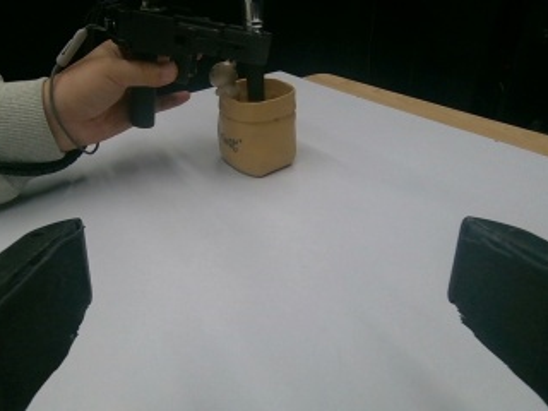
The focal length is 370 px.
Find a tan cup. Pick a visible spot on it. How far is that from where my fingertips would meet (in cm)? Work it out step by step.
Where the fingertips would meet: pixel (263, 234), depth ≈ 11.2 cm
Tan cup: pixel (256, 125), depth ≈ 33.8 cm
Forward = object depth - fingertip depth = 33.8 - 11.2 = 22.6 cm
Right of the fingertips ≈ 1.2 cm
Down from the fingertips ≈ -8.2 cm
Total distance = sqrt(forward^2 + right^2 + down^2) = sqrt(22.6^2 + 1.2^2 + (-8.2)^2) = 24.1 cm
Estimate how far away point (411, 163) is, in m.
0.366
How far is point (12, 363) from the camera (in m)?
0.060
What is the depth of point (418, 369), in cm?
19.2
